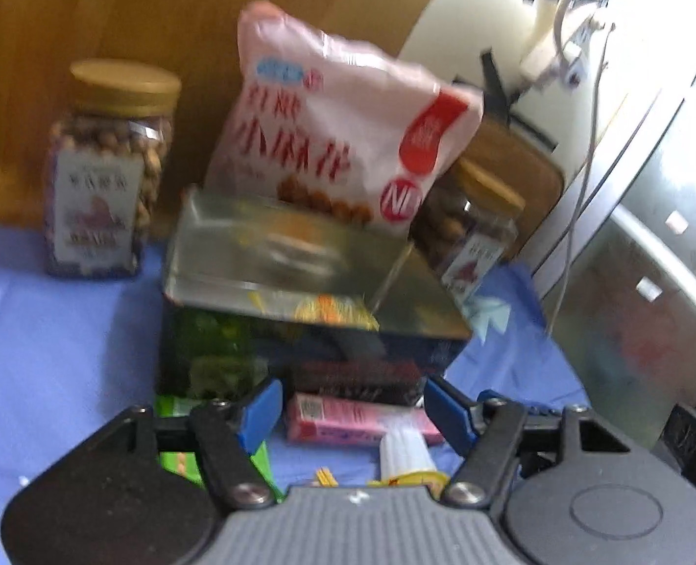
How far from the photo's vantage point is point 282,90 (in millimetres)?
237

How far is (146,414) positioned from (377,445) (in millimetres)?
179

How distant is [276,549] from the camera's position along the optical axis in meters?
0.04

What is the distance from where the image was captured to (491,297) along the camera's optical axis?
479 millimetres

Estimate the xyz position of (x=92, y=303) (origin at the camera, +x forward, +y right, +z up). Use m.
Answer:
(0.216, -0.184, -0.013)

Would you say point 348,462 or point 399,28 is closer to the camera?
point 348,462

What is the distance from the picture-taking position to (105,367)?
0.606 ft

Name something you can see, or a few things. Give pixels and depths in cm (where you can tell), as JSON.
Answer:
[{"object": "blue cloth", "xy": [46, 345], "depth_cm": 16.9}, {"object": "wrapped pastry", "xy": [330, 308]}, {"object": "open metal tin", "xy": [300, 301]}, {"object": "pink snack bag", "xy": [345, 134], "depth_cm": 26.7}, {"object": "nut jar", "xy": [109, 169], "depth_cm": 19.0}, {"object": "pink packet", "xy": [345, 416], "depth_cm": 22.2}]

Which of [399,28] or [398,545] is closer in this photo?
[398,545]

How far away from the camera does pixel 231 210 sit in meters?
0.24

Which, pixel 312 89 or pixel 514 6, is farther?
pixel 514 6

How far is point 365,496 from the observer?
5.8 cm

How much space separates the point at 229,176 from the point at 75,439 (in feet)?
0.71

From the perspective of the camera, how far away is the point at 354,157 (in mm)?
278

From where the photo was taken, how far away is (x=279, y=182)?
274mm

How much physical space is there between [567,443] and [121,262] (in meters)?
0.29

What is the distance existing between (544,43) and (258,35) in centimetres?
30.9

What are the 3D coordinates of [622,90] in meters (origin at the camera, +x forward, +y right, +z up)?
(0.411, 0.449, 0.327)
